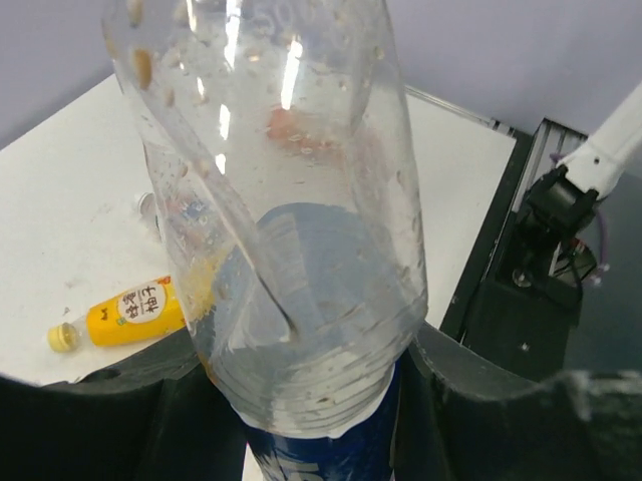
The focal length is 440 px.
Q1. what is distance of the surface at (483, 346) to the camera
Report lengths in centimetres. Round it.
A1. About 55 cm

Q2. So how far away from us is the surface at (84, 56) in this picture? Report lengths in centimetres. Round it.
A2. About 74 cm

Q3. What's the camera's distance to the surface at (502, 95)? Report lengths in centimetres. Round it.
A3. About 82 cm

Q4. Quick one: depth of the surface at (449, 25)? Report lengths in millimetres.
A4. About 782 mm

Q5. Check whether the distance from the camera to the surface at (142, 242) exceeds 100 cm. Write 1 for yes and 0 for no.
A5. 0

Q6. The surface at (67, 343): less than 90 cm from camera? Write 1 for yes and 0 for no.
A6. 1

